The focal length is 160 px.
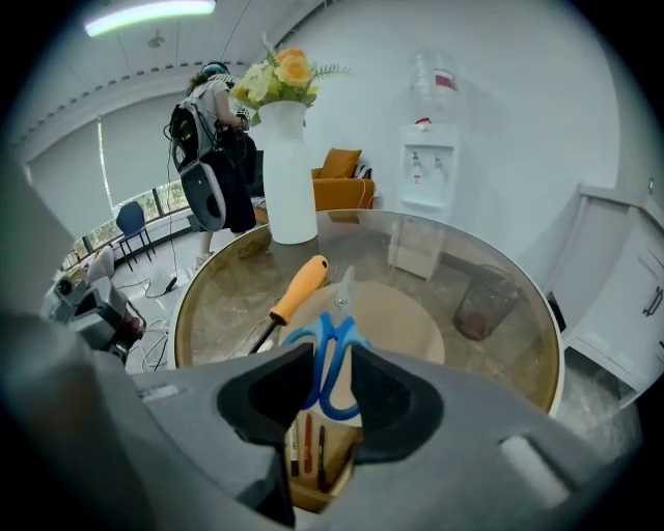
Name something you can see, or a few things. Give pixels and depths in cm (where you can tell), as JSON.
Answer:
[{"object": "screwdriver", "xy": [300, 290], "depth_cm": 14.7}, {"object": "counter", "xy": [228, 302]}]

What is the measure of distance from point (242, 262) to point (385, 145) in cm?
131.4

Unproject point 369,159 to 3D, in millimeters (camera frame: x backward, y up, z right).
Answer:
(-1147, 896, 292)

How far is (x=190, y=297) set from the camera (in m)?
0.17

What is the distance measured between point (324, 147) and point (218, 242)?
1634mm

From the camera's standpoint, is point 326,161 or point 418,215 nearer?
point 418,215

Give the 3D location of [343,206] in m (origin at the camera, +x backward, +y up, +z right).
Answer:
(-1.090, 0.428, 0.065)

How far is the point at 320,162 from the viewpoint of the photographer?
155.4 cm

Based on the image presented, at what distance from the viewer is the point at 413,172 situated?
0.71m

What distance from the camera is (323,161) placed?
59.46 inches

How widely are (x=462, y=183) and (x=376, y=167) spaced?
26.43 inches

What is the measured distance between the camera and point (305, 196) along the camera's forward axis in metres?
0.26

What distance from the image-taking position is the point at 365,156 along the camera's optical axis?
1.16 meters

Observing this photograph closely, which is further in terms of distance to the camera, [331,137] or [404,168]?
[331,137]

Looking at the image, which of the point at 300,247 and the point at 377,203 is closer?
the point at 300,247

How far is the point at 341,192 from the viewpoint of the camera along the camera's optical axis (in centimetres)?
102.2

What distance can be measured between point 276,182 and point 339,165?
123.4cm

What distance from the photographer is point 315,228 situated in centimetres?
30.3
